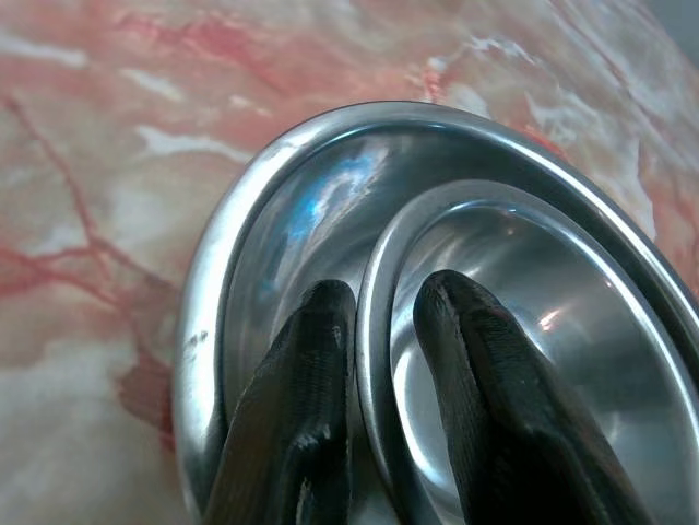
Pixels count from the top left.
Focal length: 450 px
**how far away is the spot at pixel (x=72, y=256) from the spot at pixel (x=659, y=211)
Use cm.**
Approximately 32.0 cm

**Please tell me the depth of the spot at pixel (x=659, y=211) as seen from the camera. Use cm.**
Approximately 28.5 cm

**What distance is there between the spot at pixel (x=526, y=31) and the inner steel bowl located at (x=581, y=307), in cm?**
Approximately 27.6 cm

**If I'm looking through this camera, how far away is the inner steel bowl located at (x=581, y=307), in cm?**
Approximately 15.9 cm

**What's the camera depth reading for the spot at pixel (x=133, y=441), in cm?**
Approximately 10.9 cm

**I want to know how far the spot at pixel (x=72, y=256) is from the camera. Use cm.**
Approximately 12.7 cm

